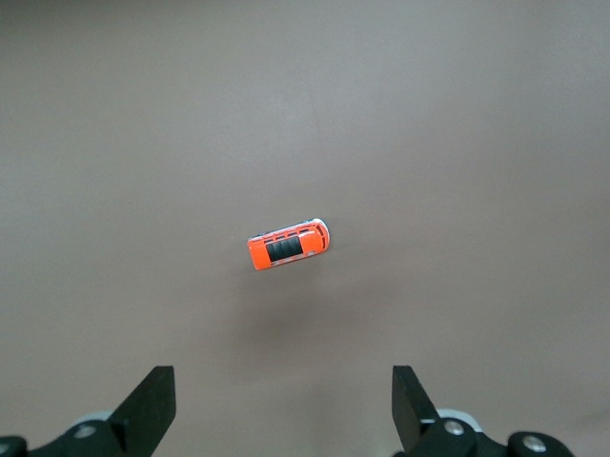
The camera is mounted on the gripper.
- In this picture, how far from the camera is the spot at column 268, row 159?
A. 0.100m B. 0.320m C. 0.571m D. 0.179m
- C
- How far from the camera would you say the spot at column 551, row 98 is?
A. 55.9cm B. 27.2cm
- A
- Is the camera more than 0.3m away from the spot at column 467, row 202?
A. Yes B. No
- A
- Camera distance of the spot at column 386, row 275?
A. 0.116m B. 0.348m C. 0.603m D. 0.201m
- C
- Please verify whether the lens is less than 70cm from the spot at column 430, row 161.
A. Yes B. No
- A
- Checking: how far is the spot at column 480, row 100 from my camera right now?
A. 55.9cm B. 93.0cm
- A
